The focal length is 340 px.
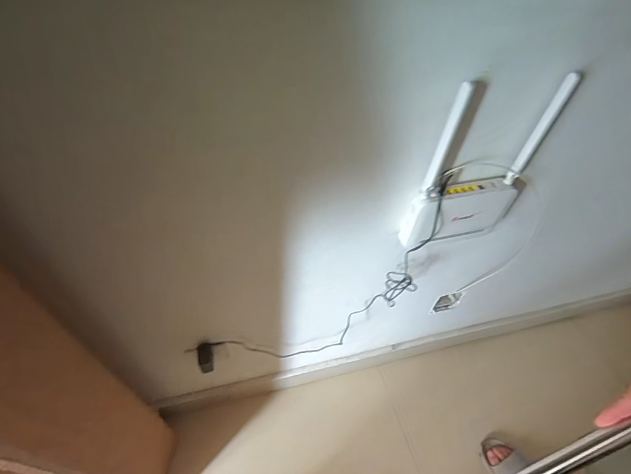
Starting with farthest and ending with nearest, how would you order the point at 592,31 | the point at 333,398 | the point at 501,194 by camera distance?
the point at 333,398
the point at 501,194
the point at 592,31

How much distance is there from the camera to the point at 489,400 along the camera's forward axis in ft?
4.249

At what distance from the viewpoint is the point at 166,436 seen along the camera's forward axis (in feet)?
2.805

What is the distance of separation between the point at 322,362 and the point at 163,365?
456 mm

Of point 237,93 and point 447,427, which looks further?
point 447,427

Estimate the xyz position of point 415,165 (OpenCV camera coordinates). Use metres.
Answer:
(0.154, -0.111, 0.531)

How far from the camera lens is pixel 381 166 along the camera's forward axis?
0.513 m

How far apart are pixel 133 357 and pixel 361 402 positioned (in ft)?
2.380

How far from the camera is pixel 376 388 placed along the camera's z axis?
3.826 ft

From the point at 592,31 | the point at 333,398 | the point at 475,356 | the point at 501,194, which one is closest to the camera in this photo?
the point at 592,31

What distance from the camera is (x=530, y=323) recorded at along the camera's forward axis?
1340 millimetres

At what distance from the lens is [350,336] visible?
0.960 meters

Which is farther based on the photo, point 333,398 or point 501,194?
point 333,398

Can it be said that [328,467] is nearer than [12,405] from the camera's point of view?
No

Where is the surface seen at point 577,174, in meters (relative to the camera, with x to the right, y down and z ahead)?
(0.532, -0.126, 0.699)

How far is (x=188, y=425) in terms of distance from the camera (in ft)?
3.390

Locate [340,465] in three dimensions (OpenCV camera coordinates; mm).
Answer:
(74, 674, 1013)

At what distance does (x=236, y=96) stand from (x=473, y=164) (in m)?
0.397

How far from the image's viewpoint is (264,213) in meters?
0.544

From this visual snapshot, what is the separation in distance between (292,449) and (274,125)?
95.8 cm

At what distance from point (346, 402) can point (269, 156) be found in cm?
93.8

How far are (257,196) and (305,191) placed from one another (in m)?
0.073

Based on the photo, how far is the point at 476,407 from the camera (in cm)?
126.9
